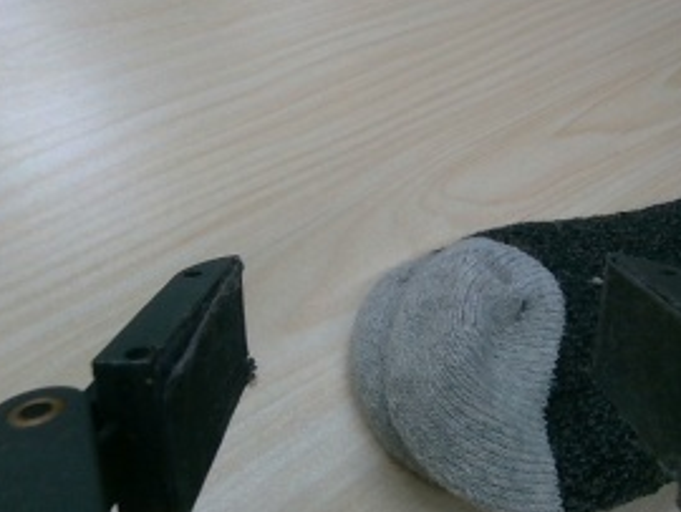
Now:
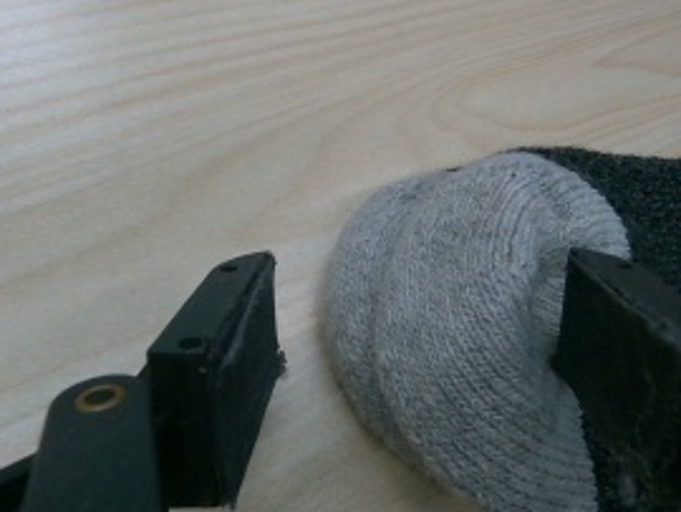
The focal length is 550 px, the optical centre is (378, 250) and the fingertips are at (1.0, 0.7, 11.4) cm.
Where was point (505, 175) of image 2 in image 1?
[459, 260]
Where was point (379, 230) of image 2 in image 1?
[383, 310]
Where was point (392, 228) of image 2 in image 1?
[391, 307]
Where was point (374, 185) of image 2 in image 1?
[380, 270]
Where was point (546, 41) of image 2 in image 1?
[511, 124]
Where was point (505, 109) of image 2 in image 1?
[481, 189]
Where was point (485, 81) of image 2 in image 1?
[462, 169]
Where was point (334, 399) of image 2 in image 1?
[365, 438]
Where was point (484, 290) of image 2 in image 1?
[448, 345]
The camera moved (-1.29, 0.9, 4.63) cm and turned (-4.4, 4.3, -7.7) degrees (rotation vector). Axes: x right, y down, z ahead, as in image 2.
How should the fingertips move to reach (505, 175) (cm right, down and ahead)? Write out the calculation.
Same point in image 1: (459, 260)
Lens distortion: small
With the camera's turn undone = (459, 260) rotated by (4.4, -4.3, 7.7) degrees = (418, 226)
Parallax in x = 418 − 505 = -87 px
Pixels from centre = 418 − 378 = 40 px
Depth = (focal length × move right − pixels from centre × move ahead) / parallax = (550 × (-1.29) − 40 × 4.63) / (-87) = (-709.5 − 185.2) / (-87) = -894.7 / (-87) = 10.3 cm
Right of the camera = (x − centre x) × depth / focal length = (505 − 378) × 10.3 / 550 = 2.4 cm
Down from the camera = (y − centre y) × depth / focal length = (175 − 250) × 10.3 / 550 = -1.4 cm
From the fingertips = (right, down, depth) − fingertips = (2.4, -1.4, 10.3) − (1.0, 0.7, 11.4) = (1.4, -2.1, -1.1) cm
Would the fingertips close on that exact spot? no
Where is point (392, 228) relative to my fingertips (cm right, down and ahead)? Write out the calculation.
Same point in image 1: (391, 307)
Lens distortion: small
With the camera's turn undone = (391, 307) rotated by (4.4, -4.3, 7.7) degrees = (345, 263)
Parallax in x = 345 − 392 = -47 px
Pixels from centre = 345 − 378 = -33 px
Depth = (focal length × move right − pixels from centre × move ahead) / parallax = (550 × (-1.29) − (-33) × 4.63) / (-47) = (-709.5 − (-152.79)) / (-47) = -556.71 / (-47) = 11.8 cm
Right of the camera = (x − centre x) × depth / focal length = (392 − 378) × 11.8 / 550 = 0.3 cm
Down from the camera = (y − centre y) × depth / focal length = (228 − 250) × 11.8 / 550 = -0.5 cm
From the fingertips = (right, down, depth) − fingertips = (0.3, -0.5, 11.8) − (1.0, 0.7, 11.4) = (-0.7, -1.2, 0.4) cm
Would the fingertips close on that exact spot? maybe
